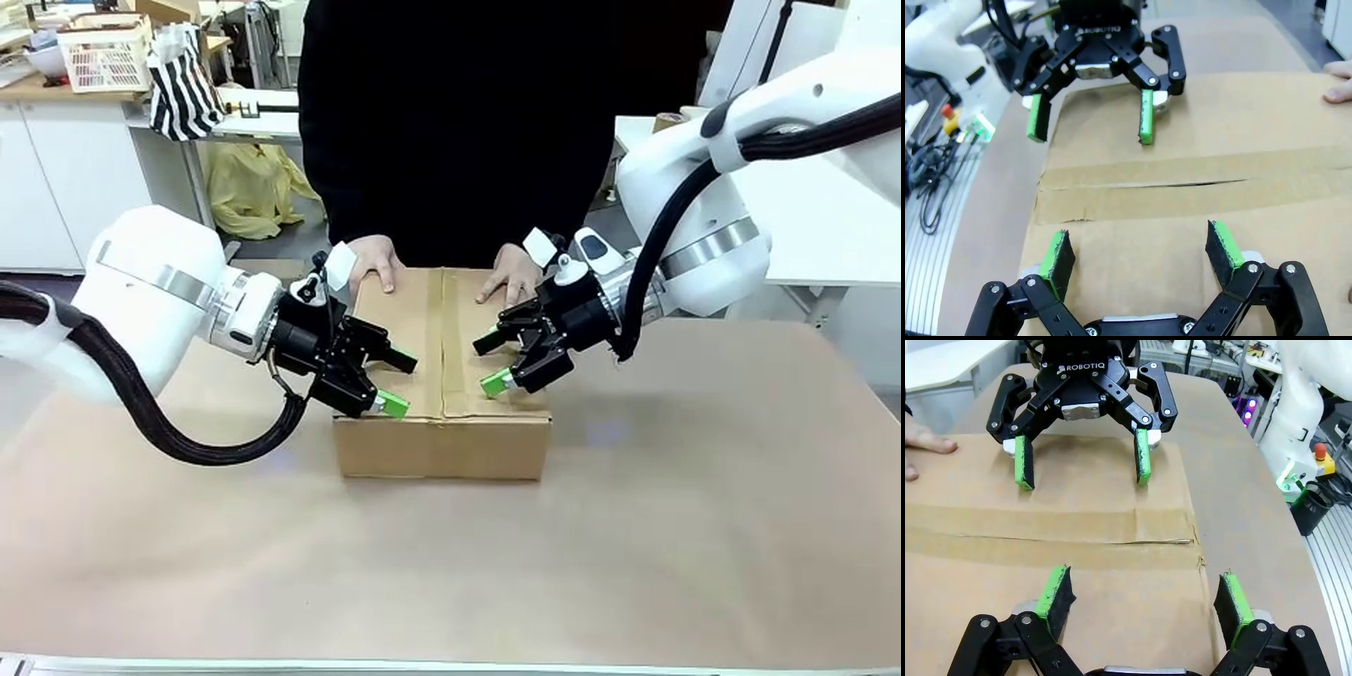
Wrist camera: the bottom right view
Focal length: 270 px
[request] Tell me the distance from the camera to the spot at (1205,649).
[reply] 12.8 centimeters.
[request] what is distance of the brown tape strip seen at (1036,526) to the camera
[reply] 18.2 centimeters.
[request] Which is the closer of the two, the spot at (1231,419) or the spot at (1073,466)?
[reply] The spot at (1073,466).
